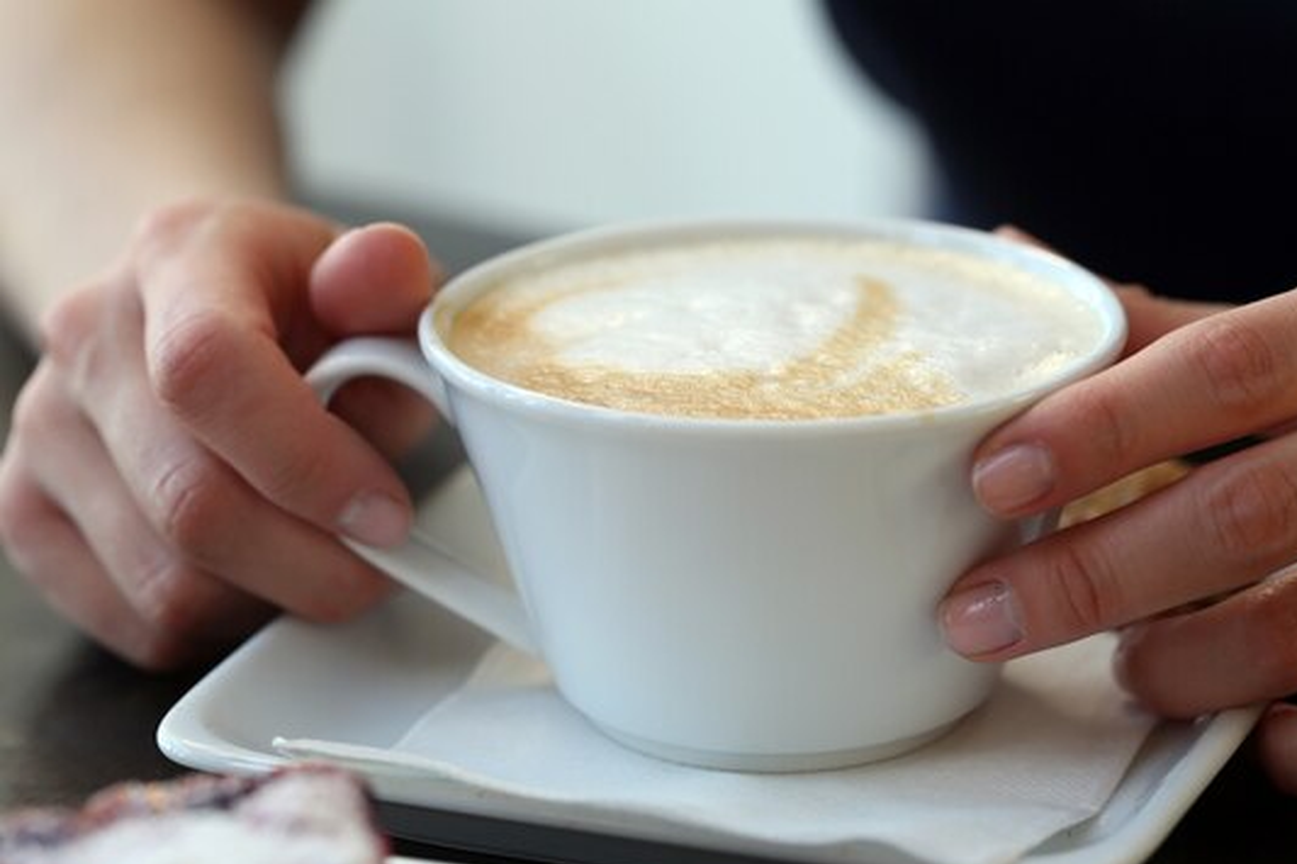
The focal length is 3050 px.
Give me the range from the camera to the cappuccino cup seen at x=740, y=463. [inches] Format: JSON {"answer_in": 15.3}
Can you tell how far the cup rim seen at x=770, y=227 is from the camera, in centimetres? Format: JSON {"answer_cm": 48.3}
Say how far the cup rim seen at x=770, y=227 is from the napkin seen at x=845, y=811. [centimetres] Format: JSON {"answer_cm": 11.5}
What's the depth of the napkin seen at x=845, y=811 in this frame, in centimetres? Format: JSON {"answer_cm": 40.6}
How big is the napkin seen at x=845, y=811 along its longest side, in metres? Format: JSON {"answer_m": 0.116}
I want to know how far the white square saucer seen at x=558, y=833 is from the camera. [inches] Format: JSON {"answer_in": 15.6}
